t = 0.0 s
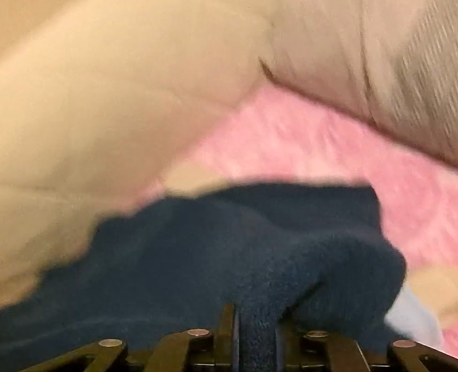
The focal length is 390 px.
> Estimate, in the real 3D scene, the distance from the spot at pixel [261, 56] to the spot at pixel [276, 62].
Approx. 4.7 centimeters
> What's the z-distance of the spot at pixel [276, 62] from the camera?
Approx. 63.5 centimeters
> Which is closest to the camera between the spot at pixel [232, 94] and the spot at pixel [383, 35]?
The spot at pixel [383, 35]
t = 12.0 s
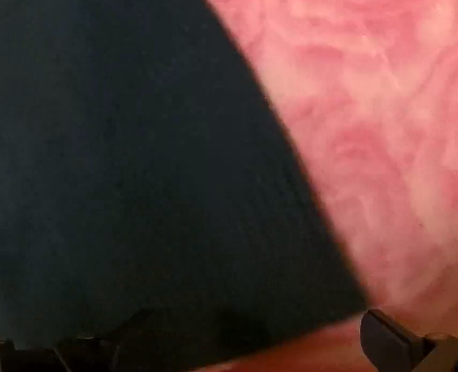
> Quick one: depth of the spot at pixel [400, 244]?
Approx. 13.6 centimeters
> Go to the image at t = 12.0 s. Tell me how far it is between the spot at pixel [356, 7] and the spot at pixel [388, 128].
Approx. 5.4 centimeters
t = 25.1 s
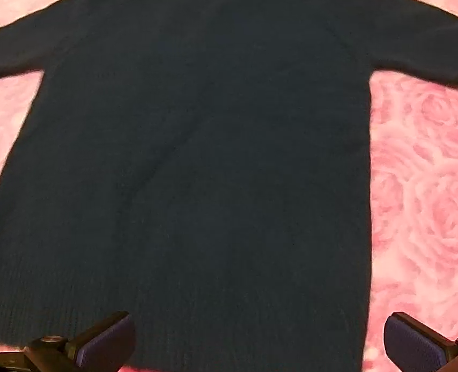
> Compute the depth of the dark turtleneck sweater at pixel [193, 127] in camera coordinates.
Approx. 46.1 centimeters
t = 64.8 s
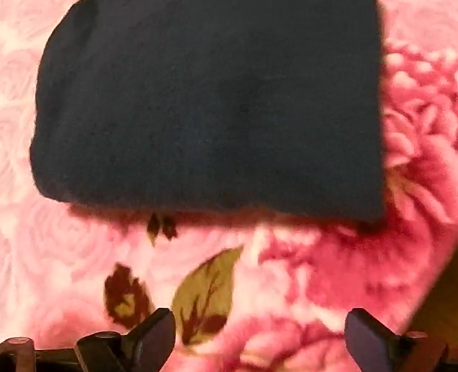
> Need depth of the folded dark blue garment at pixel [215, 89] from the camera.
Approx. 30.0 centimeters
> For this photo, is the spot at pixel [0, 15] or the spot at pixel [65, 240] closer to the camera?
The spot at pixel [65, 240]
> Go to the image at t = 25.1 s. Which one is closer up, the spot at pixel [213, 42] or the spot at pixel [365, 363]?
The spot at pixel [365, 363]
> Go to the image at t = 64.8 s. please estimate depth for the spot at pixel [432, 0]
Approx. 35.5 centimeters
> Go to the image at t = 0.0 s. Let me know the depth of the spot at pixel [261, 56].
Approx. 67.1 centimeters
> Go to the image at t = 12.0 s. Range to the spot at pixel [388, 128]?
Approx. 13.9 centimeters
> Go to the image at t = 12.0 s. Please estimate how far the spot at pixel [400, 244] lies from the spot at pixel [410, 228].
Approx. 0.7 centimeters
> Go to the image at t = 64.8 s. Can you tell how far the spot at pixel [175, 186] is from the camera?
Approx. 29.5 centimeters
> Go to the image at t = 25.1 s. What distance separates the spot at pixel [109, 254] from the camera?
Approx. 41.1 centimeters
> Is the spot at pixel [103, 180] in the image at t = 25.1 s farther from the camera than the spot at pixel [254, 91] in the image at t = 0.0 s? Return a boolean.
False
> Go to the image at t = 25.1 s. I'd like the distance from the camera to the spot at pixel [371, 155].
Approx. 42.2 centimeters
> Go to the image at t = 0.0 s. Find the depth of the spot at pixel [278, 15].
Approx. 61.1 centimeters
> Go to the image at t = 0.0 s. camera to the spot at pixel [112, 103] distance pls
Approx. 55.1 centimeters
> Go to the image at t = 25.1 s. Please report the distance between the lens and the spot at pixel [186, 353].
Approx. 35.7 centimeters
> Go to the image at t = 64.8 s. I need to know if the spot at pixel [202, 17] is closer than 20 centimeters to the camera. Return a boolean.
False
